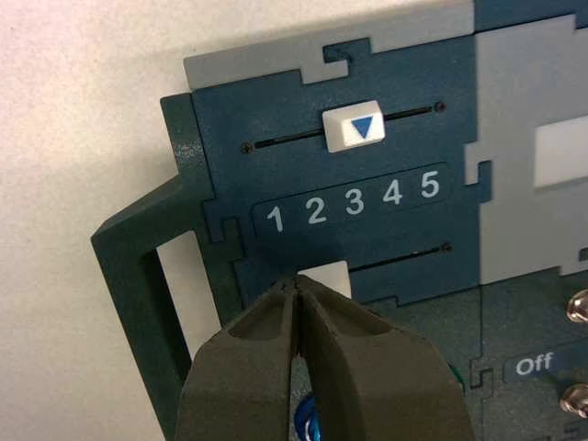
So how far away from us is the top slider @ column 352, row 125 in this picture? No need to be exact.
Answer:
Looks like 0.13 m.
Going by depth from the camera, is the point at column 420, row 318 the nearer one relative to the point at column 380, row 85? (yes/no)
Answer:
no
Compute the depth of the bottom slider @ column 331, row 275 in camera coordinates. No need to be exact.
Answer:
Roughly 0.15 m.
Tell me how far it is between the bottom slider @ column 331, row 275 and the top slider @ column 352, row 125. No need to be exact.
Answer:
My estimate is 0.06 m.
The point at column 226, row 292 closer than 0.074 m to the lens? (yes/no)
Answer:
no
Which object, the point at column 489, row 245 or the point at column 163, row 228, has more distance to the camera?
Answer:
The point at column 489, row 245 is more distant.
